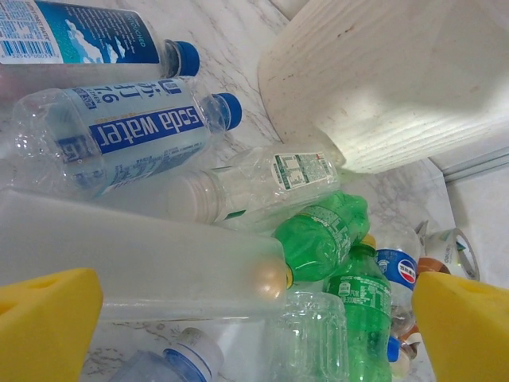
To carry something from the green bottle at <319, 236> over to the blue-labelled bottle at <78, 142>, which direction in the camera image does the arm travel, left or right?
=> left
After mirroring the image top-to-bottom, on which side of the gripper, right or left, would the blue-labelled bottle at <78, 142> sit?
=> left
